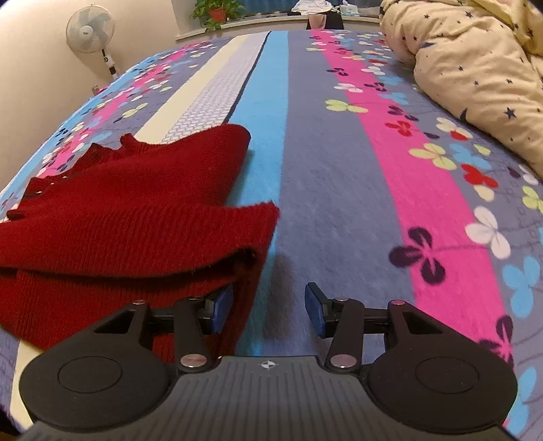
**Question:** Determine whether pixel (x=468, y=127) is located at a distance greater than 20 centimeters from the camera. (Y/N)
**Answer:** Y

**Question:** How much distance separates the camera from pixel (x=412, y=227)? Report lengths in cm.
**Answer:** 22.9 centimeters

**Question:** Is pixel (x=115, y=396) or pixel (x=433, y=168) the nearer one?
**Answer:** pixel (x=115, y=396)

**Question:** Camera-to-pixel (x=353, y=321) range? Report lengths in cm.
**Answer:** 7.8 centimeters

